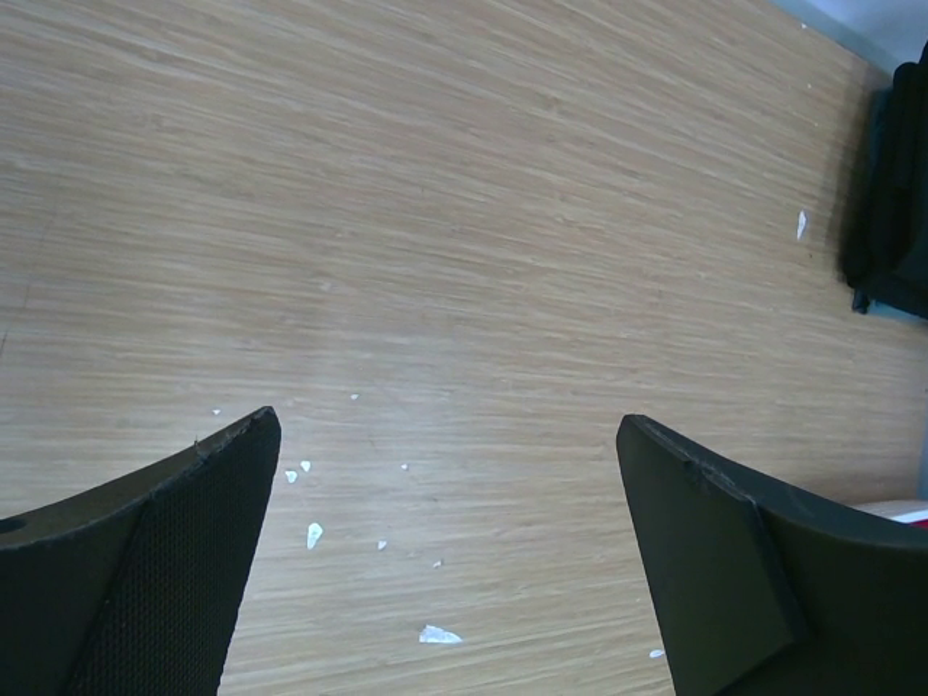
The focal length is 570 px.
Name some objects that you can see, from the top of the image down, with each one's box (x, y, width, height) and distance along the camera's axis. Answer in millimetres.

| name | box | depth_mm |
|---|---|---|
| black fabric bag | [841, 45, 87, 274] | 529 |
| white paper scrap | [419, 625, 44, 19] | 399 |

